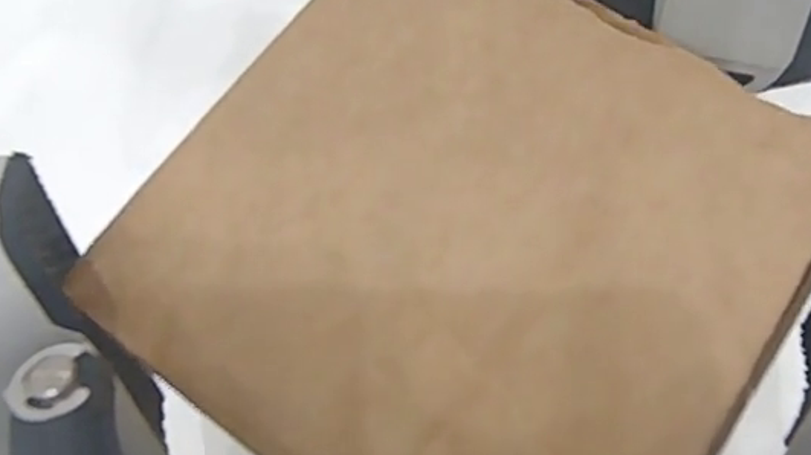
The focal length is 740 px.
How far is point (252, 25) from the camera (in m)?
0.204
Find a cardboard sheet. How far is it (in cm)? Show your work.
Position in the image: (484, 261)
Edge pixels: (250, 69), (729, 428)
Size in the image = √((729 − 250)² + (428 − 69)²) = 599 px
True size ≈ 8.0 cm
Depth = focal length × true size / size in the image = 740 × 8.0 / 599 = 9.9 cm
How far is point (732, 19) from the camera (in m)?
0.100
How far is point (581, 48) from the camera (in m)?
0.105
